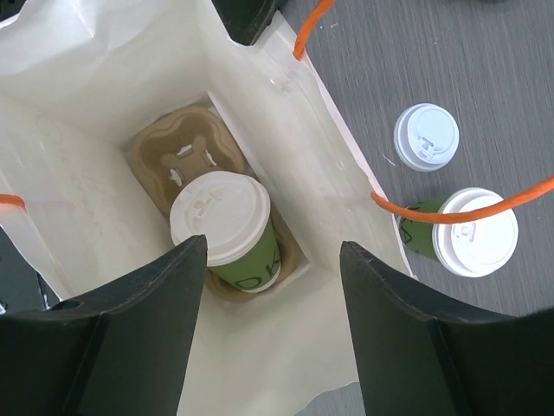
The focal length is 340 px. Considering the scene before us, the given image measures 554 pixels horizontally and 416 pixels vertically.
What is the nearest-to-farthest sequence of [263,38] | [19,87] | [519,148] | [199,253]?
[199,253] < [263,38] < [19,87] < [519,148]

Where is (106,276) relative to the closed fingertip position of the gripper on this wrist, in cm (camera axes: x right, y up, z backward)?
(-10.1, -2.4, -5.4)

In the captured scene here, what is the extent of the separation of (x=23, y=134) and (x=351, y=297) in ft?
0.65

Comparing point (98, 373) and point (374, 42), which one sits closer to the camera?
point (98, 373)

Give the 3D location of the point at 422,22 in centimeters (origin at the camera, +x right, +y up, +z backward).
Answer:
(19.5, 25.0, -45.4)

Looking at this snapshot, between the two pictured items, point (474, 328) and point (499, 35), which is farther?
point (499, 35)

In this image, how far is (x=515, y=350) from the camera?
4.6cm

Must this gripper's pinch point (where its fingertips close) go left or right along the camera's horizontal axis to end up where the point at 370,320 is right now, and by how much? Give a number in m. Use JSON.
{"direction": "right", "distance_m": 0.031}

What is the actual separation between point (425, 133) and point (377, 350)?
15.84 inches

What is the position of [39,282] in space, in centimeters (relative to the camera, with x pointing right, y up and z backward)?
(-26.3, -8.2, -36.9)

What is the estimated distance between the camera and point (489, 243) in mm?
335

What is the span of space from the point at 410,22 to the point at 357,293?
1.504 ft

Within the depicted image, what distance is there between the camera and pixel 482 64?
0.47 meters

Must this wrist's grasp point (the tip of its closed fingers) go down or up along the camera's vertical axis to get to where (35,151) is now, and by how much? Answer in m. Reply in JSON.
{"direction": "up", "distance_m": 0.050}

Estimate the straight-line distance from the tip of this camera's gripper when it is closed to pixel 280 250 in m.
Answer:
0.21

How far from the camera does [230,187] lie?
0.953 feet

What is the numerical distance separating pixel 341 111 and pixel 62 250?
353 millimetres

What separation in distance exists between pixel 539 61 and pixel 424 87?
19.2cm

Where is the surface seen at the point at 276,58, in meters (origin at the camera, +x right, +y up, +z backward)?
(-0.001, 0.076, -0.172)

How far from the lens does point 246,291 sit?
0.34 metres

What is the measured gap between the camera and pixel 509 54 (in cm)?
47.8

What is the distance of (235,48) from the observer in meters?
0.20

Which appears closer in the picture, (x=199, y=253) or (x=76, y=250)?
(x=199, y=253)

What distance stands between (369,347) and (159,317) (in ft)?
0.20

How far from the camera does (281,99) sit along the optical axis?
0.20 meters

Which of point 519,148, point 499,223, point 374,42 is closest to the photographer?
point 499,223

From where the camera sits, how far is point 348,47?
435 mm
